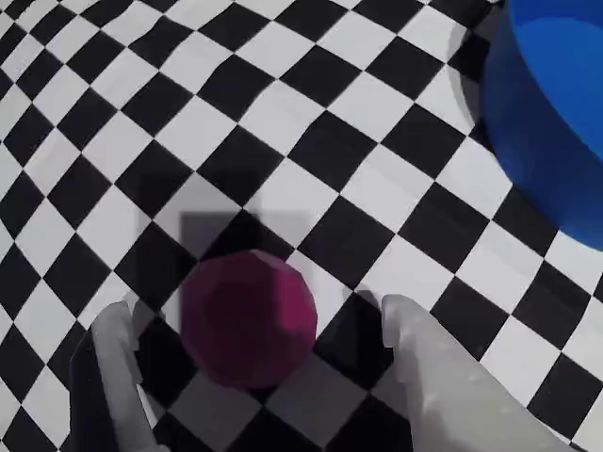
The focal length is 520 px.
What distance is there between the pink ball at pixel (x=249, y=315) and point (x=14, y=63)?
The distance is about 168 mm.
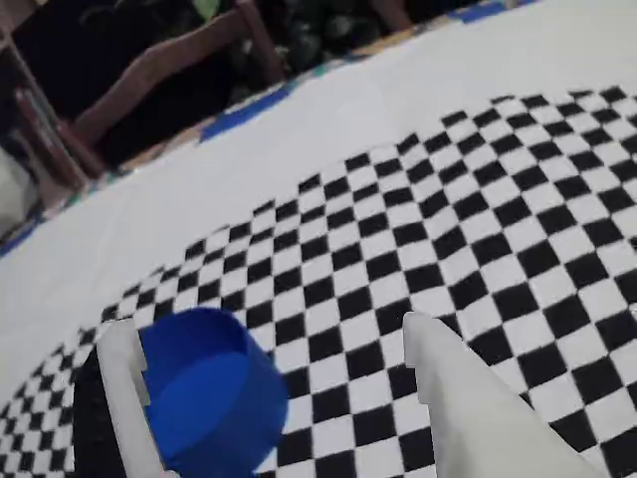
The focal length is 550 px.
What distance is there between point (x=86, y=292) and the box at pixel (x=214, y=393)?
The distance is about 221 mm.
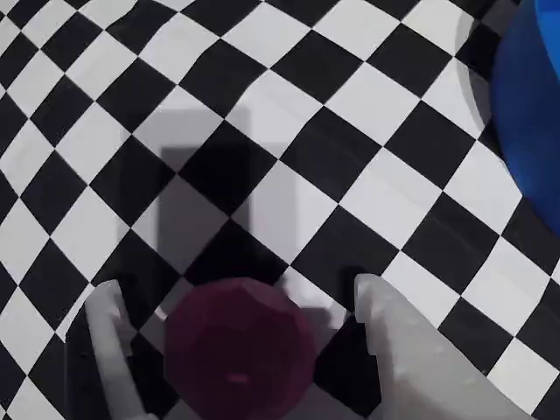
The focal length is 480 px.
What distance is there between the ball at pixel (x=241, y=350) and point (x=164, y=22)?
The distance is about 111 mm.
